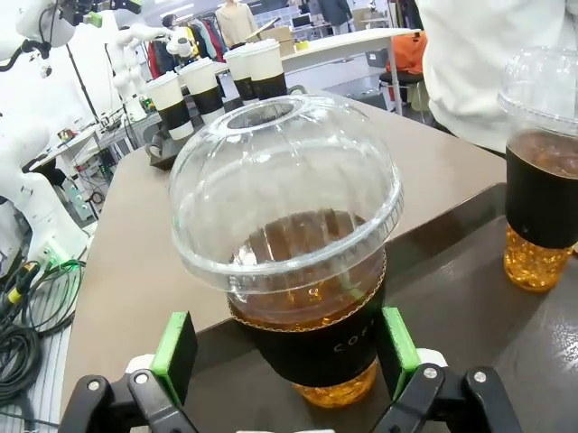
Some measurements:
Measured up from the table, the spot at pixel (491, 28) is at 6.5 inches.
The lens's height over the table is 8.3 inches.
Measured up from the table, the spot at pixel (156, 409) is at 5.4 inches.
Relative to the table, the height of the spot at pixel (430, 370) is 4.6 inches.
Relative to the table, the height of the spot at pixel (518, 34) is 6.2 inches.
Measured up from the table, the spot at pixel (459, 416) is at 4.1 inches.
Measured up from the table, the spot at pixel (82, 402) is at 5.7 inches.
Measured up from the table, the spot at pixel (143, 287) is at 0.0 inches.
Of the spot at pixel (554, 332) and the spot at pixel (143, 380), the spot at pixel (554, 332) is lower.
